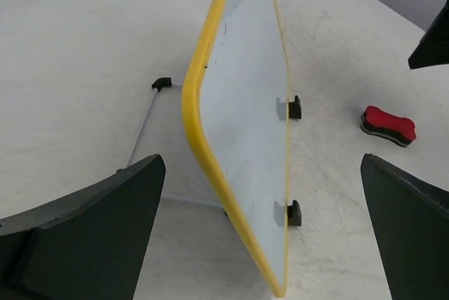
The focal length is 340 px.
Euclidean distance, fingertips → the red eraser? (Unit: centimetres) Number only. 32.9
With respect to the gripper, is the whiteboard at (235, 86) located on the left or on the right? left
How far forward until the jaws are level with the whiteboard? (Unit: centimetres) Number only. 5.5
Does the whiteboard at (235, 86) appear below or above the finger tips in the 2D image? above
